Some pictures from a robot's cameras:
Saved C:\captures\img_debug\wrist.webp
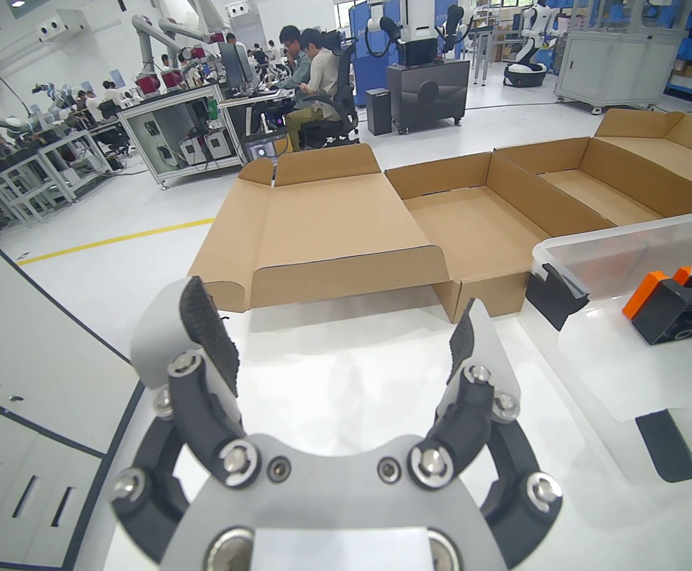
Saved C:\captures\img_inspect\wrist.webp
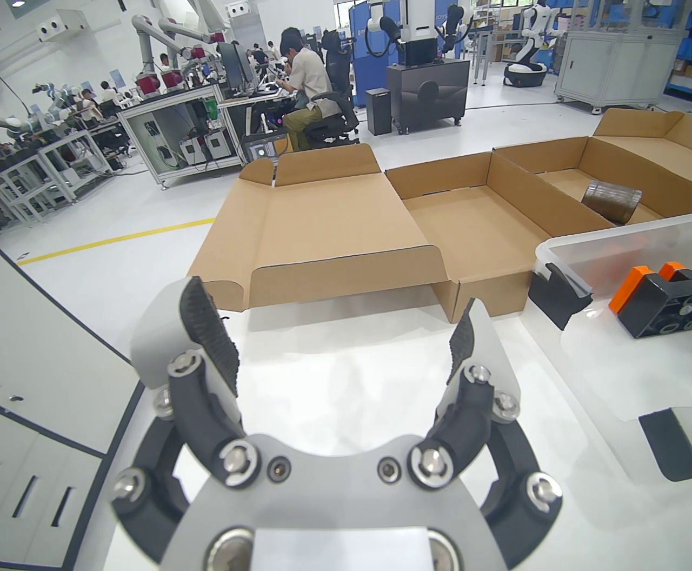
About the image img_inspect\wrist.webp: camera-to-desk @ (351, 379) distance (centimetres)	27.4
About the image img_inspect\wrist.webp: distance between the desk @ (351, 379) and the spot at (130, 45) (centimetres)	794.9
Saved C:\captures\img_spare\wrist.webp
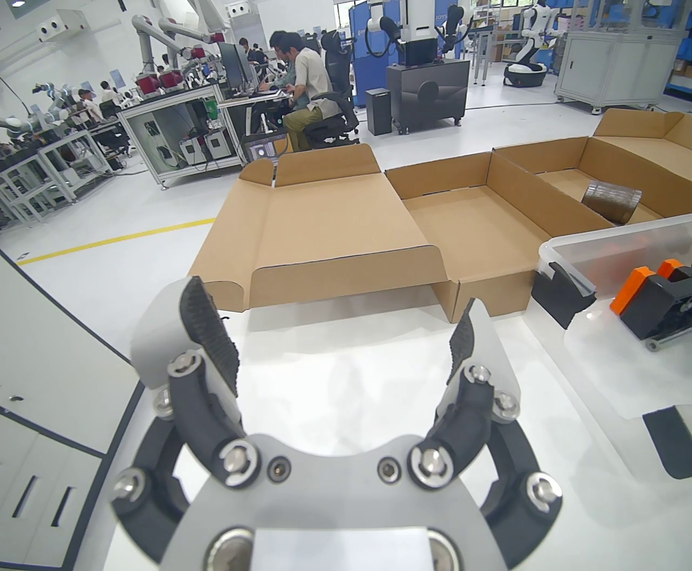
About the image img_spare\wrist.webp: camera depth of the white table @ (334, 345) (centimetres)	30.7
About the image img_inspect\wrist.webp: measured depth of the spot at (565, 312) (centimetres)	20.7
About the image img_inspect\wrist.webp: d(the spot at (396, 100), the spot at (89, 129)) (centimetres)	521.5
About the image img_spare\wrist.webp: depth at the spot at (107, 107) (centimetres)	469.0
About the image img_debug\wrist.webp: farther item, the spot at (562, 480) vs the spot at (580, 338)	spot at (580, 338)
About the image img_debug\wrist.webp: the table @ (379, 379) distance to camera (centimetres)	27.0
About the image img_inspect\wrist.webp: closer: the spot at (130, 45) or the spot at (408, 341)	spot at (408, 341)
